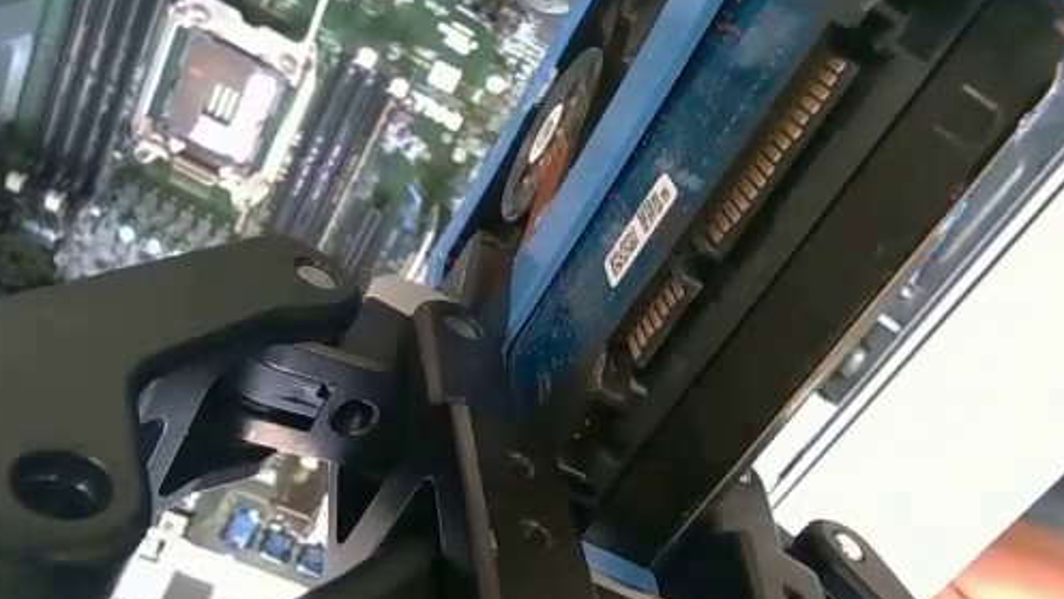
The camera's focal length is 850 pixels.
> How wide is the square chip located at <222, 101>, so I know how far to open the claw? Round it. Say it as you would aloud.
Five centimetres
